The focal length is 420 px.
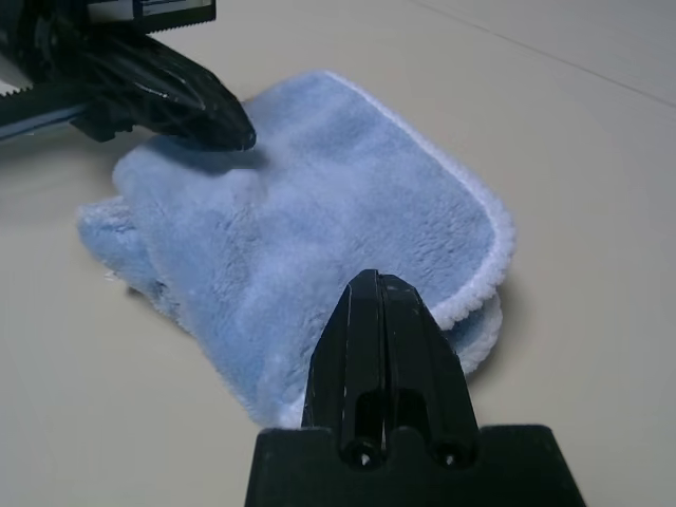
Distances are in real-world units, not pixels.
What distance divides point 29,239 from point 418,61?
1.053 ft

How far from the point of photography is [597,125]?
30.7 cm

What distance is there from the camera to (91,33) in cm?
17.9

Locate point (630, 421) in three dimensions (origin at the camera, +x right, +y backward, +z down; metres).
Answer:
(0.112, -0.155, 0.063)

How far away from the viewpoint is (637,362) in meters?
0.172

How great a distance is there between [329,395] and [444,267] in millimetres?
81

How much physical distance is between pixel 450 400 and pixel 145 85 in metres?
0.166

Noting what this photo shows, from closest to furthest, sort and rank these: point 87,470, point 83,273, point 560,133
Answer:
point 87,470 < point 83,273 < point 560,133

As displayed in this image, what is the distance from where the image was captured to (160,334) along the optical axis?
0.170 metres

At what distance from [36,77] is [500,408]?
0.792 ft

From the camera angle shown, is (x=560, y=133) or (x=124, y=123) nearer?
(x=124, y=123)

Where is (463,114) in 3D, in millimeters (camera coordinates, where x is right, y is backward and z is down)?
(96, -304, -102)

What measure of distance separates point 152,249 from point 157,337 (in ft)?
0.131

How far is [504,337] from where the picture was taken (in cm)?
17.7

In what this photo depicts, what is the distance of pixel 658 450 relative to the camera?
14.9 cm

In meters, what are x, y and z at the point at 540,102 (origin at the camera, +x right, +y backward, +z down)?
(0.163, -0.324, -0.119)

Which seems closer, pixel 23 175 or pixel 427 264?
pixel 427 264

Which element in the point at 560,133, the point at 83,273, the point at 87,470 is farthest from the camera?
the point at 560,133

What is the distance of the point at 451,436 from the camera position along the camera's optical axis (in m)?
0.067

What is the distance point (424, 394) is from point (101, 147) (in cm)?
25.6

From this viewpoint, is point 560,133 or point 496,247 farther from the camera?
point 560,133

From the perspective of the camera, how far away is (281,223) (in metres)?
0.167

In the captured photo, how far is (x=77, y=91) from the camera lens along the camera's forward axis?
18.4 centimetres
